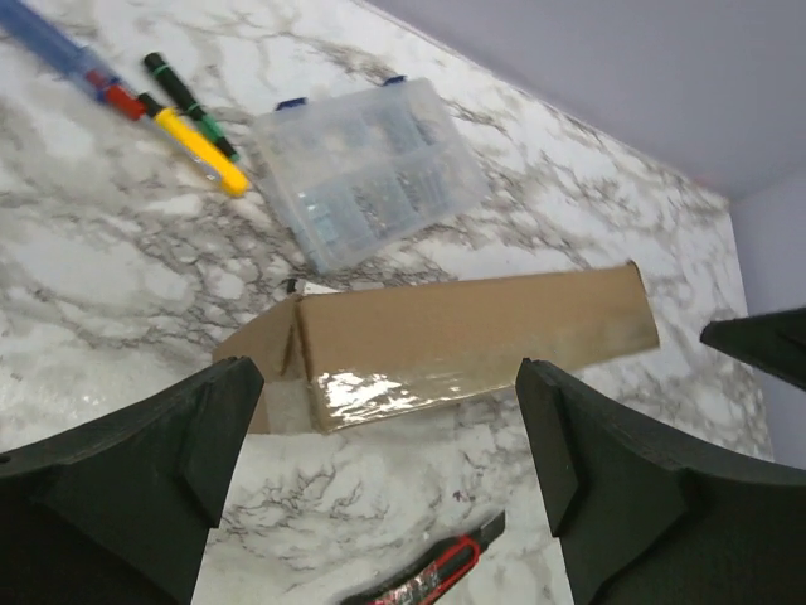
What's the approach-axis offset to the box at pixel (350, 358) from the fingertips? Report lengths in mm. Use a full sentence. The forward offset of the box at pixel (350, 358) from the gripper's fingertips along the approach axis is 43 millimeters.
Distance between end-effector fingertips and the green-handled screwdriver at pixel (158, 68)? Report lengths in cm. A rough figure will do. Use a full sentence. Right now, the green-handled screwdriver at pixel (158, 68) is 36 centimeters from the gripper tips.
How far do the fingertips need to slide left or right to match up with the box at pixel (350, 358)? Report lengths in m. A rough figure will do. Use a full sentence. The side offset from the fingertips to the box at pixel (350, 358) works out to 0.02 meters to the left.
